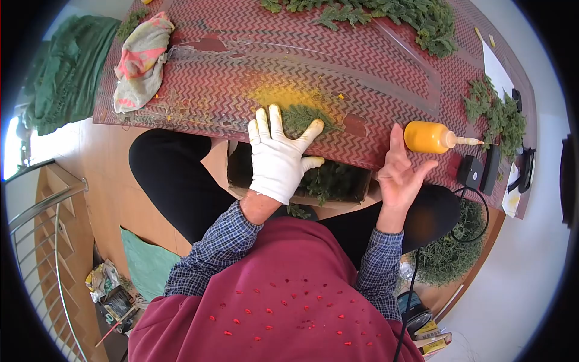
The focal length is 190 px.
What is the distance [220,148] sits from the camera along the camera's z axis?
2.416 feet

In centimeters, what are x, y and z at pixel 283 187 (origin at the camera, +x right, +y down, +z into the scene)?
(-1.3, 1.0, 28.2)

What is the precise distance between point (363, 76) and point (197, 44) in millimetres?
363

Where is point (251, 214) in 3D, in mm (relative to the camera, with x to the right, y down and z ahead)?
(-60, 49, 276)

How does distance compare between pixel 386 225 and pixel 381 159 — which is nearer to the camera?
pixel 386 225

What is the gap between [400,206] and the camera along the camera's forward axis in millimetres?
286

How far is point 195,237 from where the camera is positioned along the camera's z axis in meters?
0.39

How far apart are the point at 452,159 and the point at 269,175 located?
45.0cm

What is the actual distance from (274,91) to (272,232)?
0.27 meters

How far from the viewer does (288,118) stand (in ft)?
1.05

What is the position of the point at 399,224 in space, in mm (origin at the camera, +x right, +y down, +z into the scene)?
(200, 79, 295)

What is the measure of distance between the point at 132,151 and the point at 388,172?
48.0cm

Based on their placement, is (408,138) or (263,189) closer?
(263,189)

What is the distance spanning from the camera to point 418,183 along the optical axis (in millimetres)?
273

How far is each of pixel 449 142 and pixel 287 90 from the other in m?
0.30

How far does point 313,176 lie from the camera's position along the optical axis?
0.53m

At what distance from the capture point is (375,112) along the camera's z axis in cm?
32.0

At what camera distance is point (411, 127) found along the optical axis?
293 millimetres

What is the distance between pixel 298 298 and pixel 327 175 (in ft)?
1.18

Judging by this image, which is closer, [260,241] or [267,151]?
[267,151]

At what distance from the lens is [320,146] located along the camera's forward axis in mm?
338
